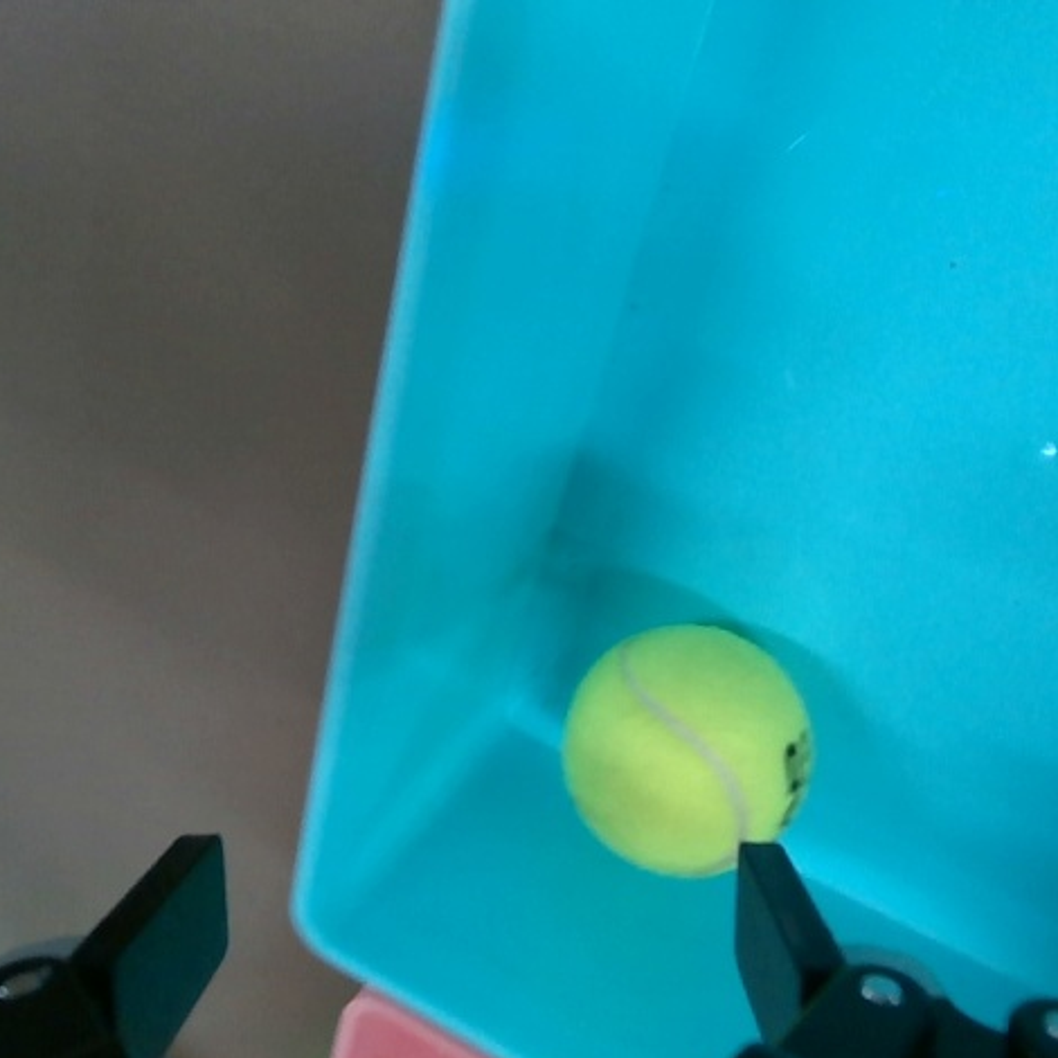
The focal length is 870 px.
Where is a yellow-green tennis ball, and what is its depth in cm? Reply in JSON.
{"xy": [687, 725], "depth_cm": 20.1}
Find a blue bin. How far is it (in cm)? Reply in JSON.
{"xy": [827, 327], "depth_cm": 21.2}
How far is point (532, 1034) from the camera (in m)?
0.21
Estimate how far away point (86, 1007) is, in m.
0.10
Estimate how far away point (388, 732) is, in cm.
21.8
